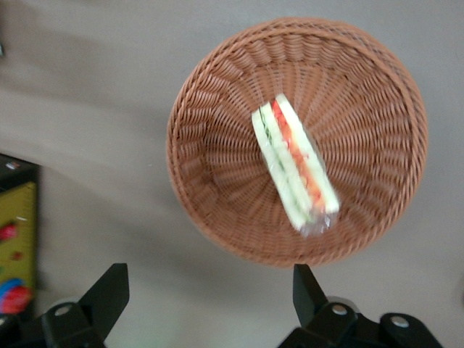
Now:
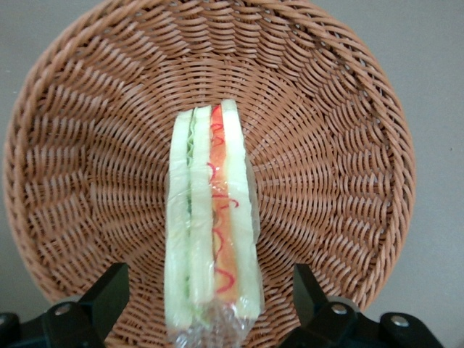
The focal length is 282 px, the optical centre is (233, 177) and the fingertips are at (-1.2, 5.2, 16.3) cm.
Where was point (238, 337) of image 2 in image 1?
[330, 223]
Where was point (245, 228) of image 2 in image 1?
[316, 168]
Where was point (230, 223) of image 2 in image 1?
[307, 168]
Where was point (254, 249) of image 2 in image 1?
[325, 177]
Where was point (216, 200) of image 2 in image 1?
[295, 158]
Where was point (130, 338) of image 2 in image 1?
[256, 250]
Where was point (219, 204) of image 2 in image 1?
[297, 160]
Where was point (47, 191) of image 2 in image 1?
[190, 169]
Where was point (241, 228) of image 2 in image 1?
[314, 168]
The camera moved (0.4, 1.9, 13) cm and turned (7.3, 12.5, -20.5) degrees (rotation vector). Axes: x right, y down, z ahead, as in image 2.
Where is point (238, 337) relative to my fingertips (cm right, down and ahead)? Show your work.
In image 1: (330, 223)
Lens distortion: small
With the camera's turn undone = (330, 223) rotated by (-7.3, -12.5, 20.5) degrees = (240, 278)
Parallax in y = 278 - 337 = -59 px
Pixels from centre = 278 - 177 = 101 px
Depth = (focal length * move down - pixels from centre * move ahead) / parallax = (282 * 1.9 - 101 * 13) / (-59) = (535.8 - 1313) / (-59) = -777.2 / (-59) = 13.2 cm
Right of the camera = (x - centre x) * depth / focal length = (238 - 233) * 13.2 / 282 = 0.2 cm
Down from the camera = (y - centre y) * depth / focal length = (337 - 177) * 13.2 / 282 = 7.5 cm
Offset = (right, down, depth) - fingertips = (0.2, 7.5, 13.2) - (-1.2, 5.2, 16.3) = (1.4, 2.3, -3.1) cm
Is that point where the fingertips would close? maybe
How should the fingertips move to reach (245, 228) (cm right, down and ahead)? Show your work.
In image 1: (316, 168)
Lens distortion: small
With the camera's turn undone = (316, 168) rotated by (-7.3, -12.5, 20.5) degrees = (246, 221)
Parallax in y = 221 - 228 = -7 px, too small to triangulate
Depth by eye: about 15.0 cm
Right of the camera = (x - centre x) * depth / focal length = (245 - 233) * 15.0 / 282 = 0.6 cm
Down from the camera = (y - centre y) * depth / focal length = (228 - 177) * 15.0 / 282 = 2.7 cm
Offset = (right, down, depth) - fingertips = (0.6, 2.7, 15.0) - (-1.2, 5.2, 16.3) = (1.8, -2.5, -1.3) cm
Is that point where the fingertips would close? no
